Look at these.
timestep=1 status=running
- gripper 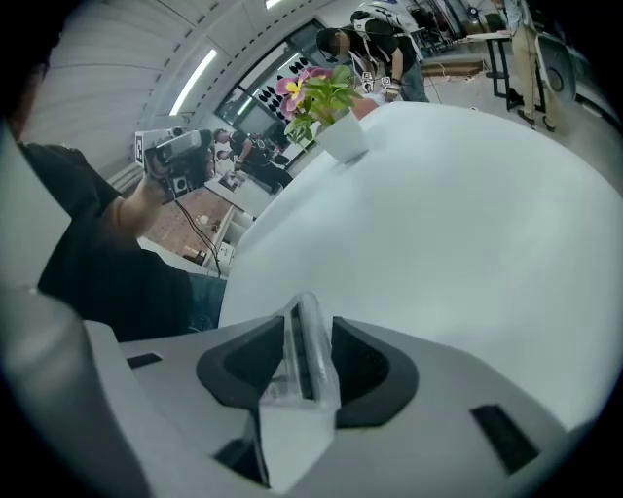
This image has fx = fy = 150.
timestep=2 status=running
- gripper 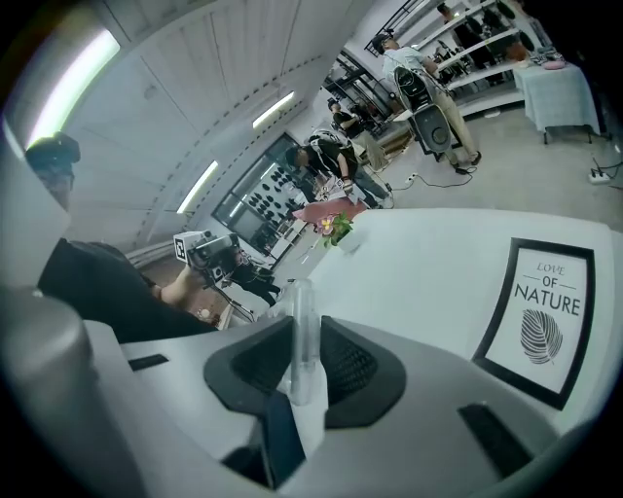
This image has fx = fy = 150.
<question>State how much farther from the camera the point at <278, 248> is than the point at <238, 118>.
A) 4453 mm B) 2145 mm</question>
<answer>B</answer>
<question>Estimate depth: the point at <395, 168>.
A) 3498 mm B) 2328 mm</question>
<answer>B</answer>
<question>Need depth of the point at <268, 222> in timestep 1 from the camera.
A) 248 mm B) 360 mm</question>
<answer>B</answer>
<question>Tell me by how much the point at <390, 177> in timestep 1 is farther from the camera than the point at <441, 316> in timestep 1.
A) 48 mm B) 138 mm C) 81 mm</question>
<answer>C</answer>
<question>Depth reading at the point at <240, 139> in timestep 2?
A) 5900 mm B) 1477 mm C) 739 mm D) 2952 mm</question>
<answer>D</answer>
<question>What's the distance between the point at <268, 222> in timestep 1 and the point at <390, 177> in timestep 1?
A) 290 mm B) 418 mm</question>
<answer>A</answer>
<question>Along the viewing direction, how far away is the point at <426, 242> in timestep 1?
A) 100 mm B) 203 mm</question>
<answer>A</answer>
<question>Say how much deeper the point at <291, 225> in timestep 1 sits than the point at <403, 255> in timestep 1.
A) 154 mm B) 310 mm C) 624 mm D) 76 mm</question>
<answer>A</answer>
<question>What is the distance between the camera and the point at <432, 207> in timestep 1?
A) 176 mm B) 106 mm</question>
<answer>B</answer>
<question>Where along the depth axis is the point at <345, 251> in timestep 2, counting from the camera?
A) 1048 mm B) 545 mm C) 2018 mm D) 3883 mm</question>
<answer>B</answer>
